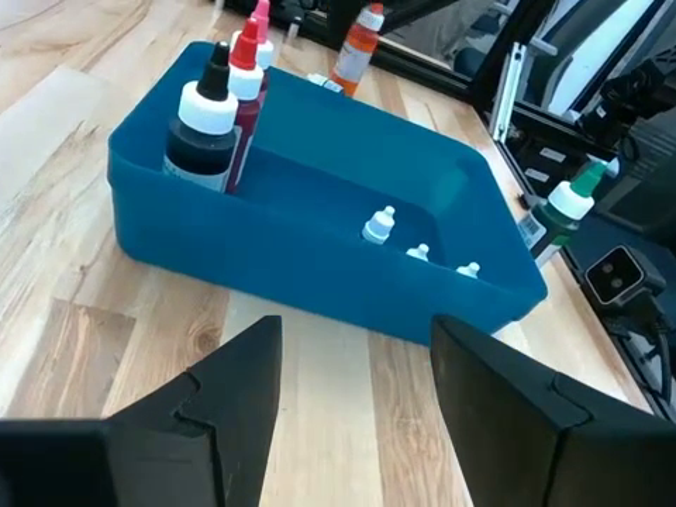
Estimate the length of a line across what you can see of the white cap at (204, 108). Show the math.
Real size ≈ 2.7 cm
Opposite edges: (180, 100), (234, 119)
Size in pixels = √((234 - 180)² + (119 - 100)²) = 57 px
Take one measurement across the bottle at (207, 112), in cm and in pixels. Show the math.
Real size ≈ 2.7 cm
Opposite edges: (179, 104), (233, 120)
Size in pixels = √((233 - 179)² + (120 - 104)²) = 56 px
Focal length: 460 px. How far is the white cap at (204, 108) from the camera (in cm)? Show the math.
Distance = focal length · real size / size in pixels = 460 · 2.7 / 57 = 21.8 cm
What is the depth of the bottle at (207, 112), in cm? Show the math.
Distance = focal length · real size / size in pixels = 460 · 2.7 / 56 = 22.2 cm
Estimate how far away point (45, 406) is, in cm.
18.8
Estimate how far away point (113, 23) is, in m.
0.472
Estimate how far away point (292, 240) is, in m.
0.239
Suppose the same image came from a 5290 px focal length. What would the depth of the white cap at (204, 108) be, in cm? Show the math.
Distance = focal length · real size / size in pixels = 5290 · 2.7 / 57 = 250.6 cm
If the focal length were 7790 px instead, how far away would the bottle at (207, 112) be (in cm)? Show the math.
Distance = focal length · real size / size in pixels = 7790 · 2.7 / 56 = 375.6 cm
